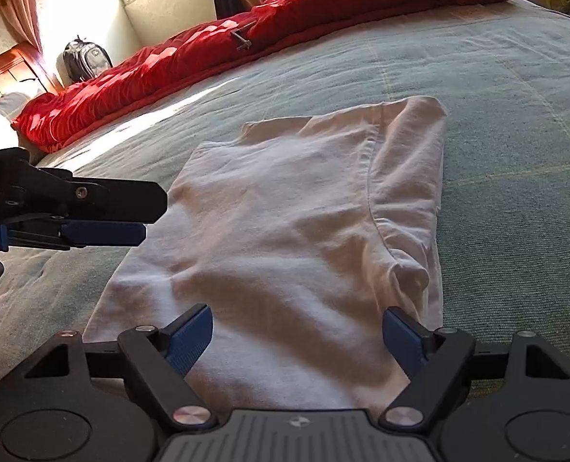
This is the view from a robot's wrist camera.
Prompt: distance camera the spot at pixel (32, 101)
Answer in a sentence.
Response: It's about 1146 mm away.

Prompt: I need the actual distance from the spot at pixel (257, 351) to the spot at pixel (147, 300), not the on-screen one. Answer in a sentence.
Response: I'd say 74 mm.

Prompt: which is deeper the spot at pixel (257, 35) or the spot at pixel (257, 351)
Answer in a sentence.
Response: That's the spot at pixel (257, 35).

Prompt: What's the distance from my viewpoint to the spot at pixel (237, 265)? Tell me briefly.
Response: Estimated at 205 mm.

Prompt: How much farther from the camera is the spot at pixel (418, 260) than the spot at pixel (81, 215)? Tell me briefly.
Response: By about 36 mm.

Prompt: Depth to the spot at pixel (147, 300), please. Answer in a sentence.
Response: I'd say 195 mm.

